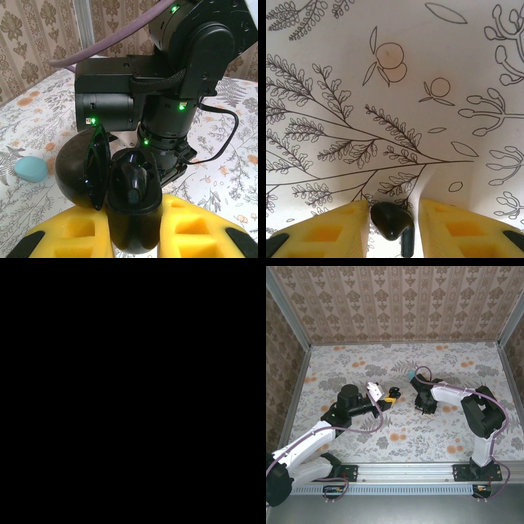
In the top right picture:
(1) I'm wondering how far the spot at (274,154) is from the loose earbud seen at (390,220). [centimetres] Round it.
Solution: Approx. 6 centimetres.
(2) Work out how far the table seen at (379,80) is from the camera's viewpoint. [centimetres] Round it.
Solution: Approx. 7 centimetres.
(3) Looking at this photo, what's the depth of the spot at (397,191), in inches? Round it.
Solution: Approx. 4 inches.
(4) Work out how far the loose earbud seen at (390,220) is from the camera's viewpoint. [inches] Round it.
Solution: Approx. 3 inches.
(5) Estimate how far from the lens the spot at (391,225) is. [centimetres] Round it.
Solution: Approx. 8 centimetres.
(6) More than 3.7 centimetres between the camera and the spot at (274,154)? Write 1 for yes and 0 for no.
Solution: 1
